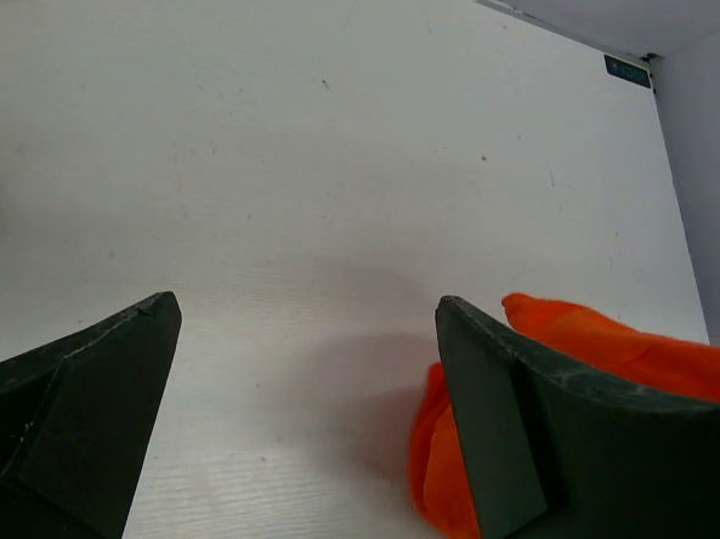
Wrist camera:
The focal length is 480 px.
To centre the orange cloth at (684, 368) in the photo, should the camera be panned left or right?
right
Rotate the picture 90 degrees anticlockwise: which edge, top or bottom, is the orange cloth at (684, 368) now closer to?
top
